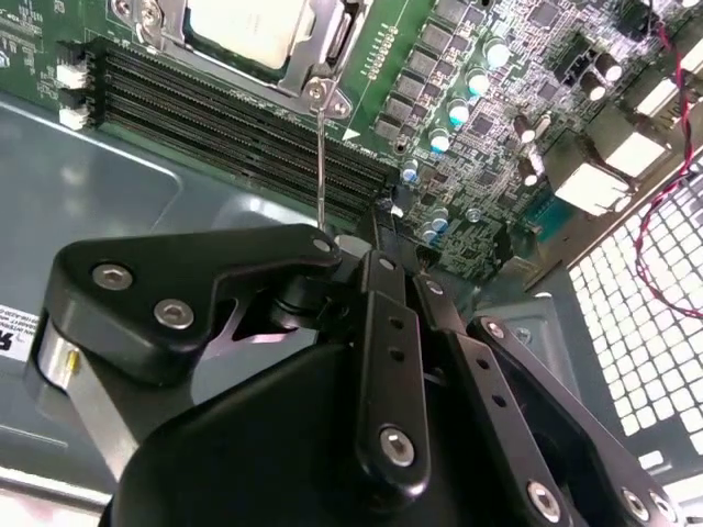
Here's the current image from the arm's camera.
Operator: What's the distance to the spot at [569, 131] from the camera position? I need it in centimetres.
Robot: About 18.3 centimeters.
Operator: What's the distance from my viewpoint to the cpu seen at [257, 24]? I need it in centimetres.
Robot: About 16.2 centimeters.
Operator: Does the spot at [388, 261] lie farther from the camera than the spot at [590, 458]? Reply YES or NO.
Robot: YES.
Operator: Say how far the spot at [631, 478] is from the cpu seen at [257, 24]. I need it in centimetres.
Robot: About 17.6 centimeters.
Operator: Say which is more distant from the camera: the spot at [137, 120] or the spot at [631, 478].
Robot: The spot at [137, 120].
